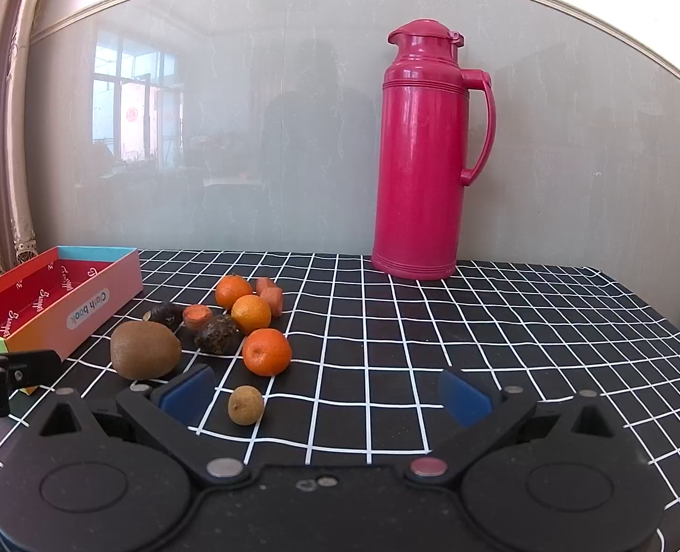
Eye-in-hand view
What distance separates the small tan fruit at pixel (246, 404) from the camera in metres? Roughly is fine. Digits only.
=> 0.22
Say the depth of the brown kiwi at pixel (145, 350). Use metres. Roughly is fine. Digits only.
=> 0.24
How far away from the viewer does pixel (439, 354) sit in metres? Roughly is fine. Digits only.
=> 0.32
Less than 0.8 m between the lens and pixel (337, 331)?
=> yes
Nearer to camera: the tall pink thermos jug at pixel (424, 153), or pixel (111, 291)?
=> pixel (111, 291)
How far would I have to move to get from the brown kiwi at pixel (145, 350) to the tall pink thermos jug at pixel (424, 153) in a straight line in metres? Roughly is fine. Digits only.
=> 0.41
